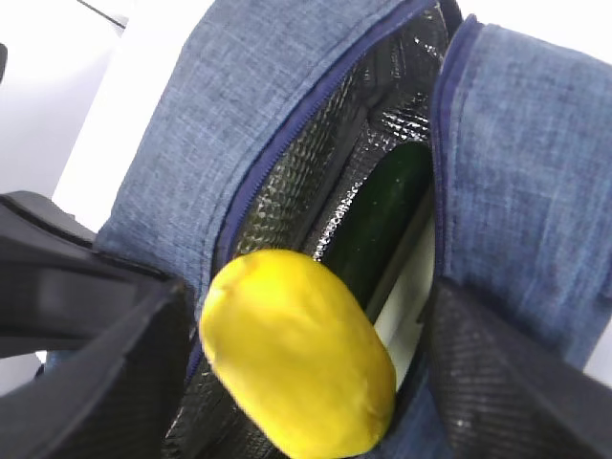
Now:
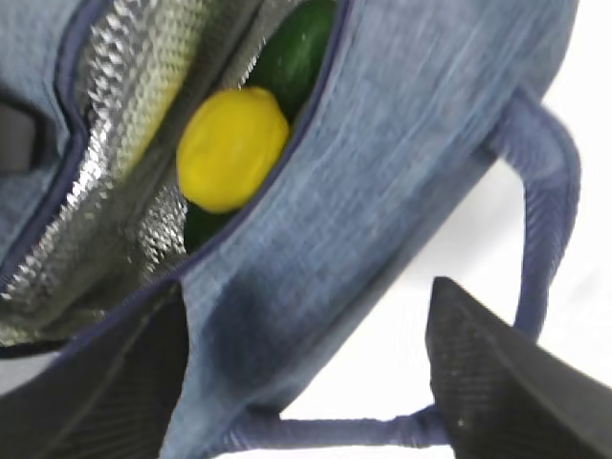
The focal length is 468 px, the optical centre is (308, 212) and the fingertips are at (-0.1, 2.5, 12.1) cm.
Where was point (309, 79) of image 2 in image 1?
[404, 219]
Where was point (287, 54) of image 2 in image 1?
[381, 198]
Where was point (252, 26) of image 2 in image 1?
[344, 172]
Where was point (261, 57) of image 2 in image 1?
[356, 197]
